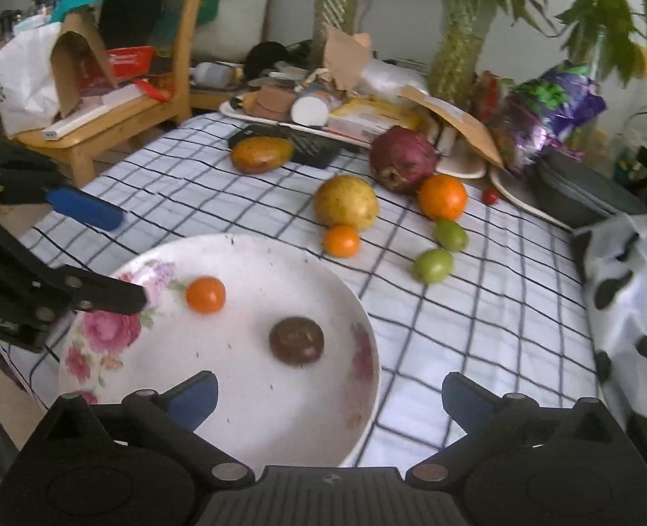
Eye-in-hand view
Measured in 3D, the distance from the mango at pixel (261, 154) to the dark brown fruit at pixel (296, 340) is 245mm.
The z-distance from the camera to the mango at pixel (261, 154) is 373mm.
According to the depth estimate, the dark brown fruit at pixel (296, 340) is 206mm from the camera.
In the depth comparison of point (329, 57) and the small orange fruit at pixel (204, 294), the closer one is the small orange fruit at pixel (204, 294).
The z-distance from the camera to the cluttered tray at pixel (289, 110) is 478mm.
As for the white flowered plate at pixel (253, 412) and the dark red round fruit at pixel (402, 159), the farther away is the dark red round fruit.
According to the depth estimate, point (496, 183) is 413mm from the camera.
